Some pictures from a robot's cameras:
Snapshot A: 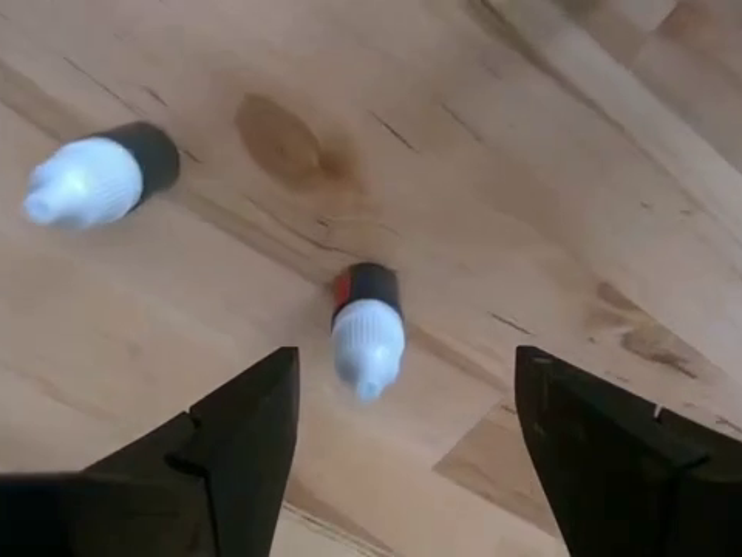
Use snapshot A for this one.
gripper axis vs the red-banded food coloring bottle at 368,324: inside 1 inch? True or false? True.
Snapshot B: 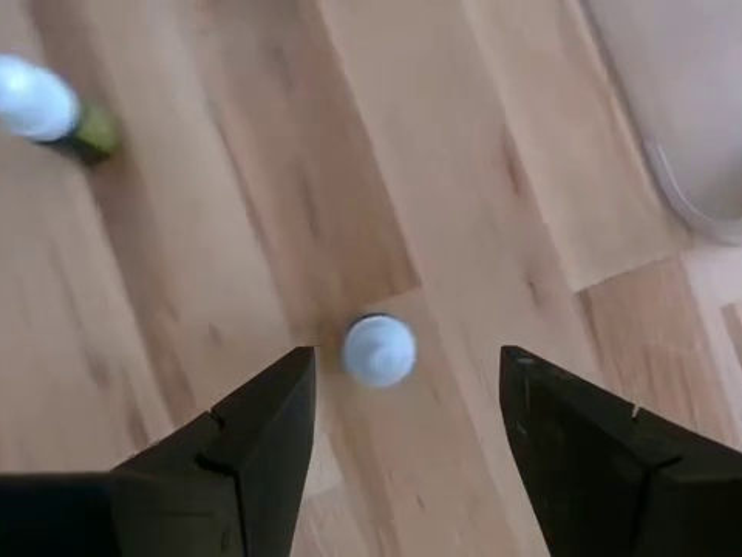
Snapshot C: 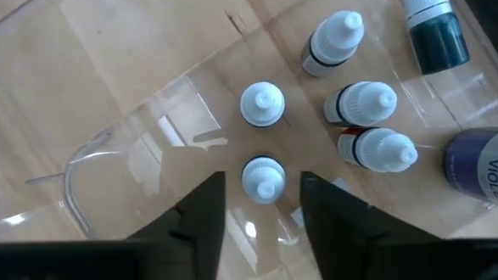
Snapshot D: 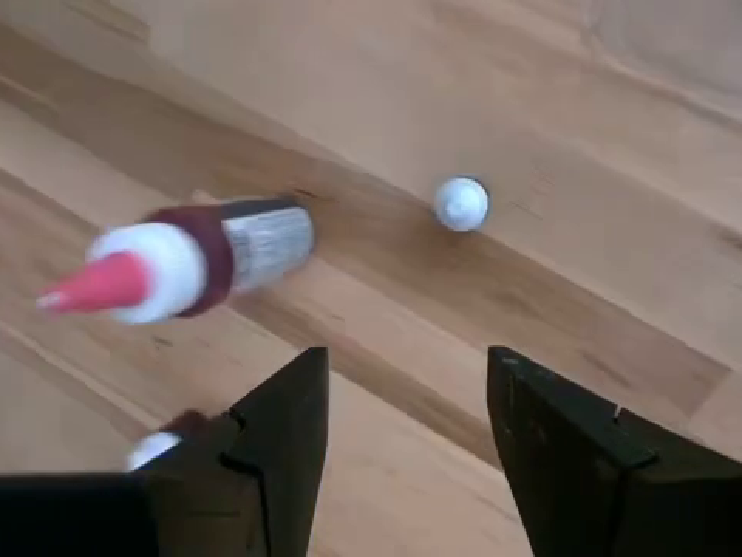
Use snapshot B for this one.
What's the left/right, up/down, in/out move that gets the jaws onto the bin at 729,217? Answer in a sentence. I can touch the bin at 729,217 with my fingertips by moving 4.3 inches right, 0.7 inches up and 2.4 inches forward.
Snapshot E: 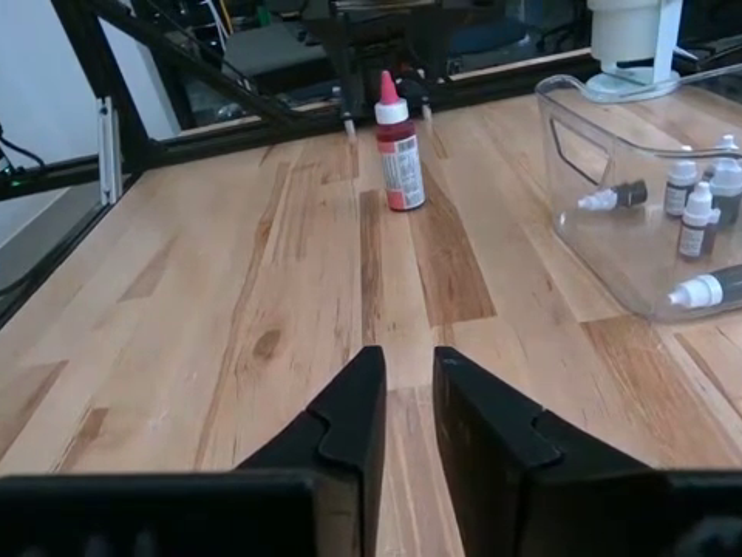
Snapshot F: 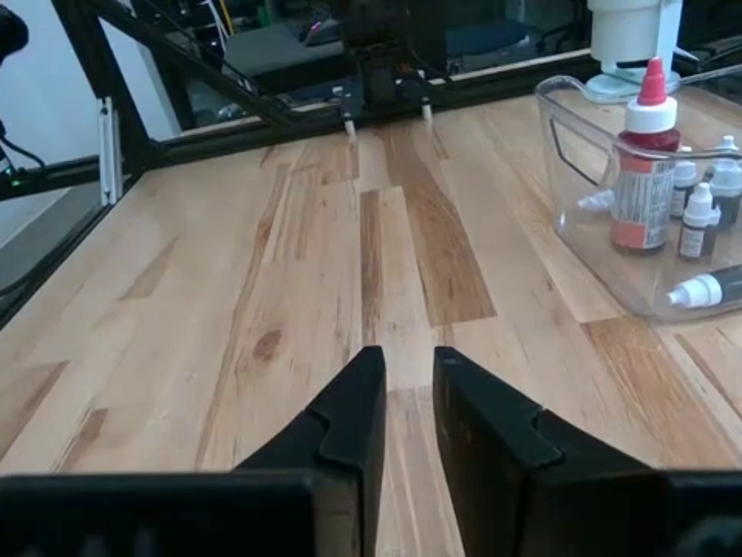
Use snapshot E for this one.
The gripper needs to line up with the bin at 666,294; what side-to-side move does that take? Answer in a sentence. I need to move sideways to line up with the bin at 666,294, and the move is 6.6 inches right.
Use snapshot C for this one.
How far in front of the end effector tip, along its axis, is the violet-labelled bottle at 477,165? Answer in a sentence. The forward offset of the violet-labelled bottle at 477,165 from the gripper's fingertips along the gripper's pointing direction is 0.4 inches.
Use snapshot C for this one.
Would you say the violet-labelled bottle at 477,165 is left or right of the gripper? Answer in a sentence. With the gripper as reference, the violet-labelled bottle at 477,165 sits to the right.
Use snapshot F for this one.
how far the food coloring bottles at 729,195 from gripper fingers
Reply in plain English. Distance from the fingertips to the food coloring bottles at 729,195: 13.1 inches.
